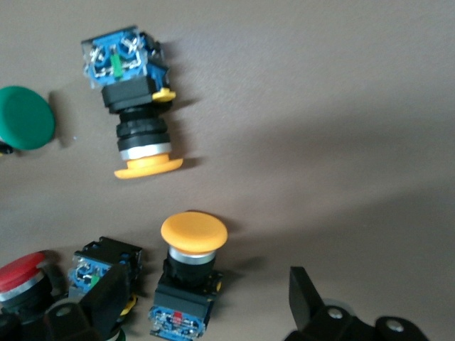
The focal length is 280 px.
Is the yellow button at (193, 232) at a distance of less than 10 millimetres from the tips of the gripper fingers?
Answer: No.
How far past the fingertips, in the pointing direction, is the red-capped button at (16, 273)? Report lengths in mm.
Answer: 18
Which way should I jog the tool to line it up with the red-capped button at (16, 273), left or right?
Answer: left
